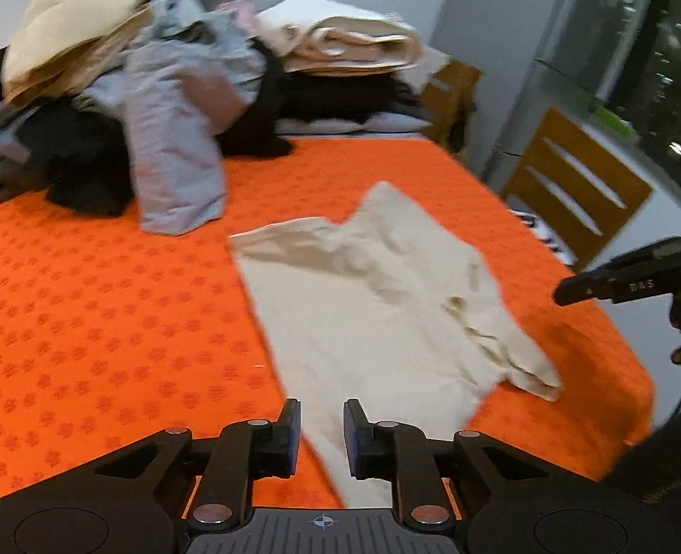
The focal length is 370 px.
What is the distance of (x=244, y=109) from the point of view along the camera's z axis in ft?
1.30

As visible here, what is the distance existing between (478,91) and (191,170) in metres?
1.27

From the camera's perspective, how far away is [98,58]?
11.29 inches

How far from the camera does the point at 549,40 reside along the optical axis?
0.91 meters

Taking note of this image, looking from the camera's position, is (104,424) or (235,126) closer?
(104,424)

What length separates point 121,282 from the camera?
270mm

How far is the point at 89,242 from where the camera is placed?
29.0 centimetres

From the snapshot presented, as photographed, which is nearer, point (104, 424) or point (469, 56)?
point (104, 424)

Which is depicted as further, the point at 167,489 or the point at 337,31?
the point at 337,31

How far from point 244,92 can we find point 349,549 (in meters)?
0.43

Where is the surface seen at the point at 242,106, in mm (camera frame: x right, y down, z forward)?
(-111, -200, 387)

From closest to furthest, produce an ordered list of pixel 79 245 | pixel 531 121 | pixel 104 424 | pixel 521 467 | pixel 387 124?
pixel 521 467 → pixel 104 424 → pixel 79 245 → pixel 387 124 → pixel 531 121

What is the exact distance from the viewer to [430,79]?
110.9 cm

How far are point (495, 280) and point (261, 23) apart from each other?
51.5 cm

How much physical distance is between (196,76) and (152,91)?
0.155 ft

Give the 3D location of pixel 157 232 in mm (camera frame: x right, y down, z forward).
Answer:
(-170, -45, 316)

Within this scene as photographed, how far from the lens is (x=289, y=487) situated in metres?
0.19

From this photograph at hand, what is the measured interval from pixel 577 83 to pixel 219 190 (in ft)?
4.83

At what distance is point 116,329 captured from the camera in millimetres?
238

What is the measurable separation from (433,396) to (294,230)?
176mm

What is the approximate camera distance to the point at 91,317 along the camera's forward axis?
0.24 meters

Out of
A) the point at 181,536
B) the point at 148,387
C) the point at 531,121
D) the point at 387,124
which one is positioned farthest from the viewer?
the point at 531,121

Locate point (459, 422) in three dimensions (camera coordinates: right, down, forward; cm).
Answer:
(9.1, 10.7, 25.1)
